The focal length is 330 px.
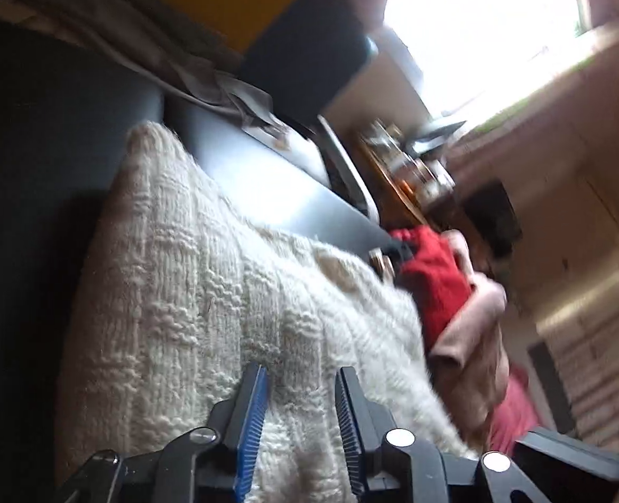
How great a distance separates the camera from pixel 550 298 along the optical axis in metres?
2.427

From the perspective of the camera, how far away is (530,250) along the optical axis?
8.328 feet

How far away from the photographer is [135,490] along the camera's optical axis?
5.3cm

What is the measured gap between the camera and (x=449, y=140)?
62.62 inches

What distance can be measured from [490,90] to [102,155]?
2.015m

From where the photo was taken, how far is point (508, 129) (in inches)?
57.58

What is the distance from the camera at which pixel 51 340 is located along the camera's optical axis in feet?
0.404

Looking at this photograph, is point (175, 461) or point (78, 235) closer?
point (175, 461)

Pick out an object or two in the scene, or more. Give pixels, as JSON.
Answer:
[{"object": "cream sweater", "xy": [223, 300]}]

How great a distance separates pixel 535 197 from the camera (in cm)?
233.5

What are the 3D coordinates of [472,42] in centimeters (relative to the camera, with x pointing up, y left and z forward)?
(114.1, -86.7, 131.3)

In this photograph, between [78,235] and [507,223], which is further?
[507,223]

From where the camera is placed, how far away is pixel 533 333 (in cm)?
241.5

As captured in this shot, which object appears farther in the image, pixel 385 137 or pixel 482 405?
pixel 385 137

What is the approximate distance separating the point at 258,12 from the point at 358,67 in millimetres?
423

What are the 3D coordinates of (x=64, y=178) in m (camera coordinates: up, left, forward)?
(0.057, 0.171, 0.178)

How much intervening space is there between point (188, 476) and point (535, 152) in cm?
257.6

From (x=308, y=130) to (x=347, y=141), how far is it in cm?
55.7
